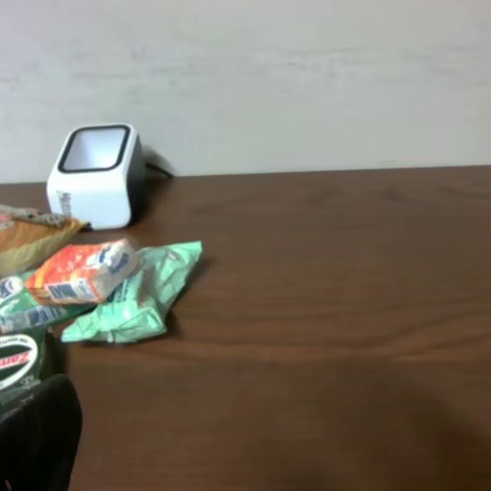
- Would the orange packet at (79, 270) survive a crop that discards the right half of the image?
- Yes
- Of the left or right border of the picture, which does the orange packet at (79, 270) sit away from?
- Right
